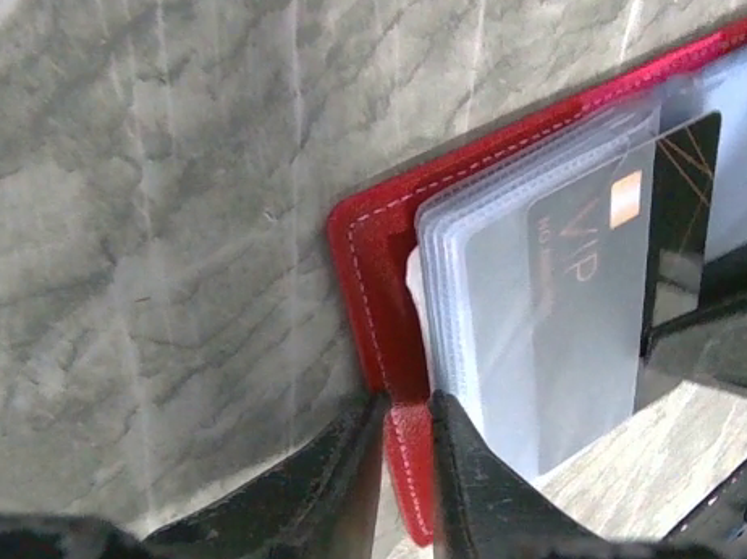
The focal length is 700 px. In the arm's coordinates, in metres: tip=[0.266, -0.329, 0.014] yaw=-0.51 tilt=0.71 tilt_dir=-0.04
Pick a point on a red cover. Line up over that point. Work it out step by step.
Red cover: pixel (374, 217)
Going straight down, the gripper lands at: (397, 399)
Gap right in the image ≈ -0.006 m
Gap up in the image ≈ 0.045 m
Image right, in the arm's axes = (cos(yaw), sin(yaw)) = (cos(-0.51), sin(-0.51)) = (0.873, -0.488)
Image up, in the arm's axes = (-sin(yaw), cos(yaw)) = (0.488, 0.873)
Move = gap right × image right + gap up × image up = -0.006 × (0.873, -0.488) + 0.045 × (0.488, 0.873) = (0.017, 0.042) m
Goal = tip + move = (0.266, -0.329) + (0.017, 0.042) = (0.283, -0.287) m
Distance to move = √(0.017² + 0.042²) = 0.045 m
Lined up already (within 0.02 m)? 0.045 ≥ 0.02, so no
